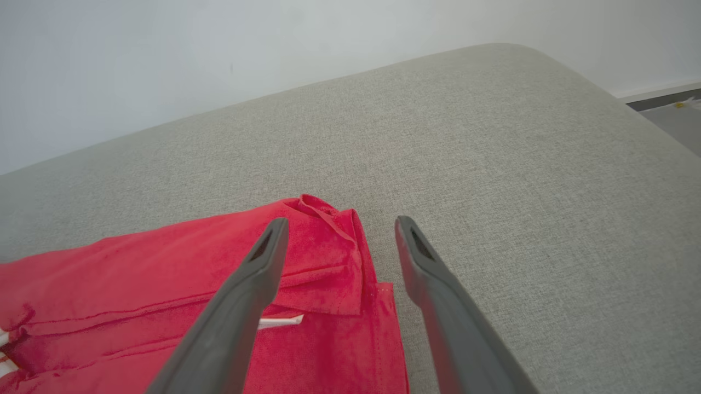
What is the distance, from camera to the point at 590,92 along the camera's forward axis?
0.268 meters

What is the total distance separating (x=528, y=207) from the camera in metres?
0.193

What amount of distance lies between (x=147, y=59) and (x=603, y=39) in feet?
2.919

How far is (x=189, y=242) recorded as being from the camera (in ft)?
0.663

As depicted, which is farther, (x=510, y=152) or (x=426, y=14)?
(x=426, y=14)

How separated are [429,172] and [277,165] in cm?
14.2

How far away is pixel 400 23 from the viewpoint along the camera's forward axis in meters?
0.468

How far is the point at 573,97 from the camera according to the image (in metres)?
0.267

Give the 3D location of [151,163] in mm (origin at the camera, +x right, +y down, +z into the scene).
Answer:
(-235, -64, 307)

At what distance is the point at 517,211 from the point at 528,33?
0.517m

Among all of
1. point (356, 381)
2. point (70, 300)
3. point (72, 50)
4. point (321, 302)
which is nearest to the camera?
point (356, 381)

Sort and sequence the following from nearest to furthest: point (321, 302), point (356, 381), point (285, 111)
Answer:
point (356, 381), point (321, 302), point (285, 111)

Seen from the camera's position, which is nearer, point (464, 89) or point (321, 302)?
point (321, 302)

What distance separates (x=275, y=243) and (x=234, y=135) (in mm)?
269

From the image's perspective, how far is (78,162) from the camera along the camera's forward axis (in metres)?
0.357

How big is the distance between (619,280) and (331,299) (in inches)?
6.98

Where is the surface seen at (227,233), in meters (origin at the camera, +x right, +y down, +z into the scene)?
(-0.092, 0.011, 0.197)

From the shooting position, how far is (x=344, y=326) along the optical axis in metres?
0.162

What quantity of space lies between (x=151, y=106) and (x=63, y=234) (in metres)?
0.369

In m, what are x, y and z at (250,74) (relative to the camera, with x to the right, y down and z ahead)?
(-0.193, -0.272, 0.501)

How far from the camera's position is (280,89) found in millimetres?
526

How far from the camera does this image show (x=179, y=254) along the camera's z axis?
19.6 centimetres

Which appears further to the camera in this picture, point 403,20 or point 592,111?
point 403,20
